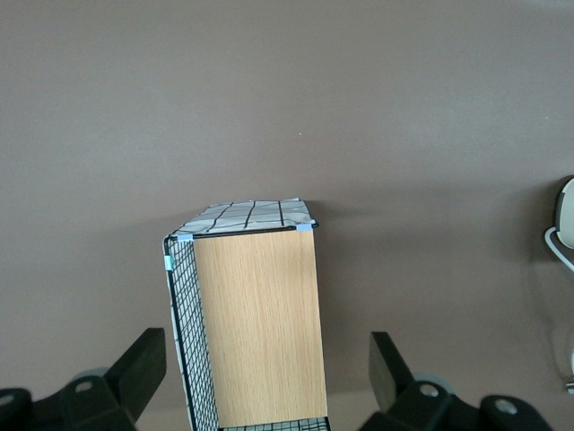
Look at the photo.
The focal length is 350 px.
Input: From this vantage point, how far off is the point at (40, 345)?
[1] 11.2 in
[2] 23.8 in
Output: 2
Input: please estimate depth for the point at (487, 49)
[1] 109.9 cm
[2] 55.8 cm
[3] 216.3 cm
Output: 2
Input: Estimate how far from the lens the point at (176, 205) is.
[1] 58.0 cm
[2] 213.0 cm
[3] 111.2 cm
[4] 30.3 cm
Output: 1
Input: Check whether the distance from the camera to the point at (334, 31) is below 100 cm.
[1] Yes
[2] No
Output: 1
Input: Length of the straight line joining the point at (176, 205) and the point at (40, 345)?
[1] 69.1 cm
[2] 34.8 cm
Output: 2
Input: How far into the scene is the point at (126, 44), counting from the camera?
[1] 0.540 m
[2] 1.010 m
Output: 1
